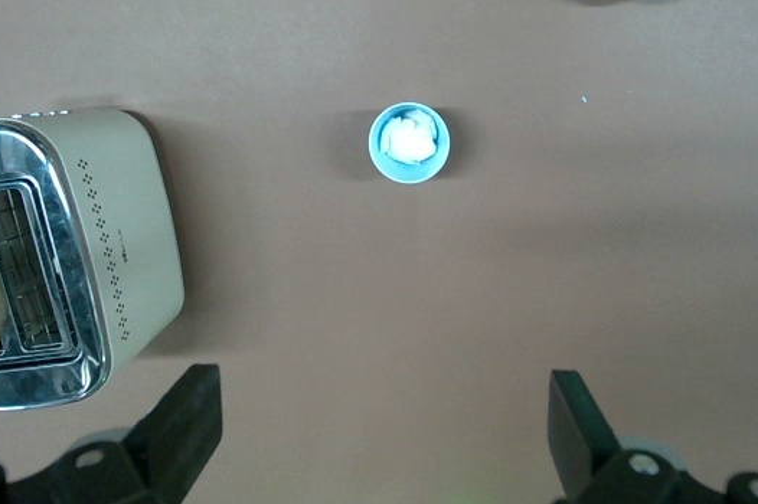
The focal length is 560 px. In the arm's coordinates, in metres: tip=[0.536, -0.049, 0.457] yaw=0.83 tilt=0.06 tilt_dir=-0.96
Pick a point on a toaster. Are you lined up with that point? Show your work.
Toaster: pixel (62, 205)
Where the gripper would land: (417, 182)
Gap right in the image ≈ -0.285 m
Gap up in the image ≈ 0.011 m, ignoring height (the point only appears below the landing spot because of the viewpoint)
Image right, in the arm's axes = (cos(yaw), sin(yaw)) = (cos(0.83), sin(0.83)) = (0.675, 0.738)
Image up, in the arm's axes = (-sin(yaw), cos(yaw)) = (-0.738, 0.675)
Move = gap right × image right + gap up × image up = -0.285 × (0.675, 0.738) + 0.011 × (-0.738, 0.675) = (-0.200, -0.203) m
Target = tip + move = (0.536, -0.049) + (-0.200, -0.203) = (0.336, -0.252) m
Length of the move = √((-0.200)² + (-0.203)²) = 0.285 m
Lined up (within 0.02 m)? 0.285 ≥ 0.02, so no
